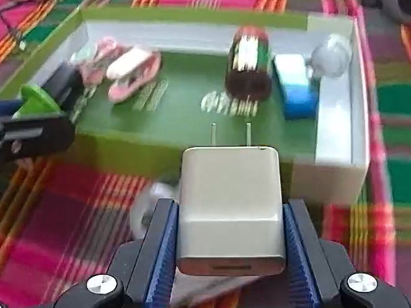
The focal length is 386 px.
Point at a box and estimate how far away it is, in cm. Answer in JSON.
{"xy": [342, 145], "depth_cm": 23.2}
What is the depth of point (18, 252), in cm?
18.6
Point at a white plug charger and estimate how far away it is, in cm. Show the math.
Pixel: (230, 182)
Opposite edges: (229, 146), (231, 276)
Apparent span = sqrt((231 - 229)**2 + (276 - 146)**2) = 130 px
True span ~ 4.1 cm
Distance = focal length * true span / apparent span = 386 * 4.1 / 130 = 12.2 cm
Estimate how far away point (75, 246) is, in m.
0.19
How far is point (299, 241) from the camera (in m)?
0.10
